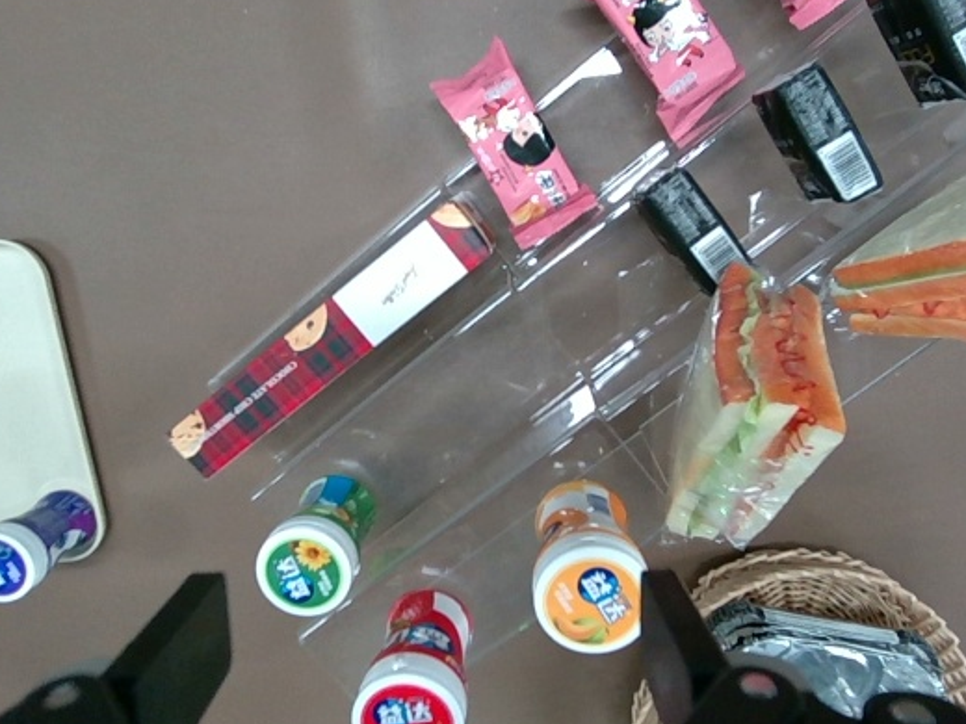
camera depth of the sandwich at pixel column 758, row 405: 28 cm.
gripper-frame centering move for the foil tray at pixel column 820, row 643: Right 24 cm, then down 20 cm.
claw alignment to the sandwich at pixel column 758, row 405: Right 12 cm, then up 1 cm.
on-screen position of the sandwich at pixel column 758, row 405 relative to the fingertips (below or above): Above.
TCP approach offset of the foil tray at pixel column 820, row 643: 32 cm.
